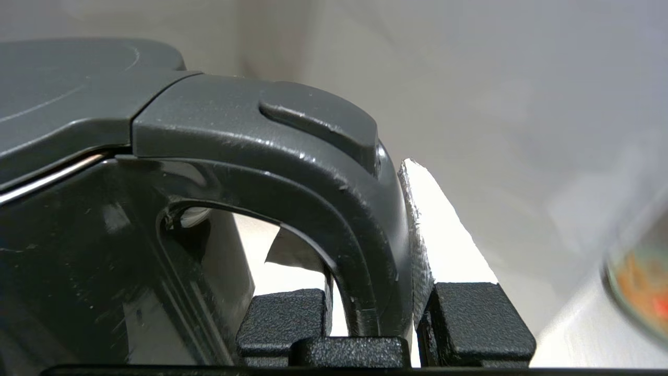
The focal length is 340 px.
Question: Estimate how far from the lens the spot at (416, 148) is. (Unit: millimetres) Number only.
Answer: 385

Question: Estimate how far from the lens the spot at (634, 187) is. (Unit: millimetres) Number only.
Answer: 244

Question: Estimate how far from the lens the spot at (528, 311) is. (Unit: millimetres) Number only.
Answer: 352

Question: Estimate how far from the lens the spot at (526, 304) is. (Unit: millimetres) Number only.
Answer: 350

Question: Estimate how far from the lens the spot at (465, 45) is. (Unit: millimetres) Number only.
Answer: 299

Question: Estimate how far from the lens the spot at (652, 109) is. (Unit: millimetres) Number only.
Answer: 221

